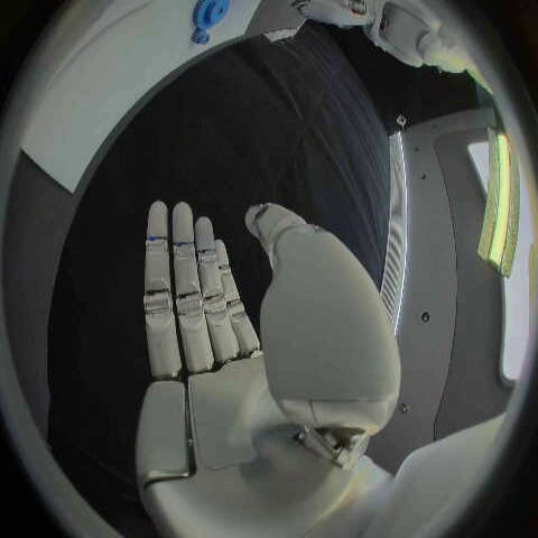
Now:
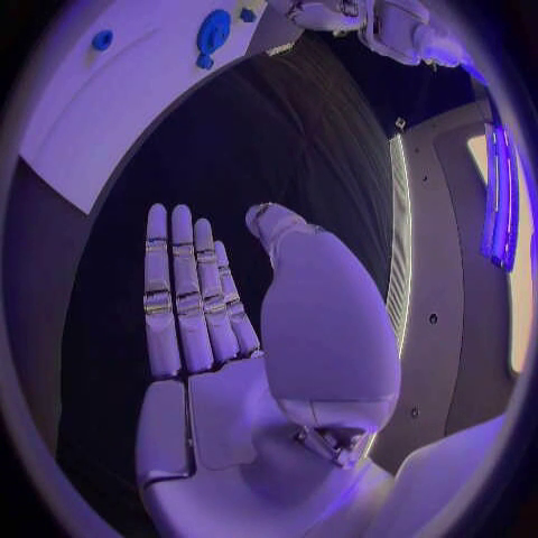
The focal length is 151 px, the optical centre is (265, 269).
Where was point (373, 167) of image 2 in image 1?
[372, 163]
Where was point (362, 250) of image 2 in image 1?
[357, 245]
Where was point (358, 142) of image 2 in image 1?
[358, 137]
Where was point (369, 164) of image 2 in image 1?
[368, 159]
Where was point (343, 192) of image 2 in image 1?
[341, 185]
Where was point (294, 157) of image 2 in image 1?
[292, 146]
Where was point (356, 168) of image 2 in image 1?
[355, 163]
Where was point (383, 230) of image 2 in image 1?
[380, 227]
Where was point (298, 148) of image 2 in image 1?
[297, 138]
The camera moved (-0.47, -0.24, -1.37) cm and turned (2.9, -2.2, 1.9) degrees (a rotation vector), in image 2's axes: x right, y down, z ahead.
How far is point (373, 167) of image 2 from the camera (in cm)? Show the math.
Same point in image 1: (372, 163)
Lens distortion: too large to triangulate
Depth by eye ≈ 112.4 cm
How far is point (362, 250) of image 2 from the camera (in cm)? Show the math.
Same point in image 1: (357, 245)
Lens distortion: too large to triangulate
Depth by eye ≈ 93.7 cm
